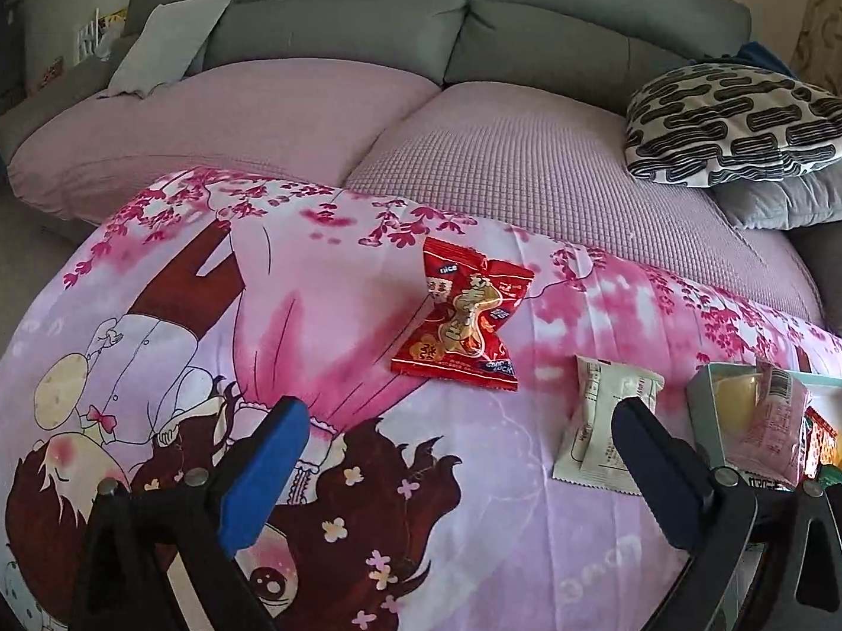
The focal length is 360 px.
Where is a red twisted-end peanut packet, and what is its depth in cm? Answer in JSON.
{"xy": [465, 321], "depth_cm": 19.7}
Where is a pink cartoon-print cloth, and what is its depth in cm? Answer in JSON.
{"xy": [507, 540], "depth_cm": 15.1}
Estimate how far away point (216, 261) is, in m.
0.228
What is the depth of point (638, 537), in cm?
15.3
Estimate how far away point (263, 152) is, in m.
0.391
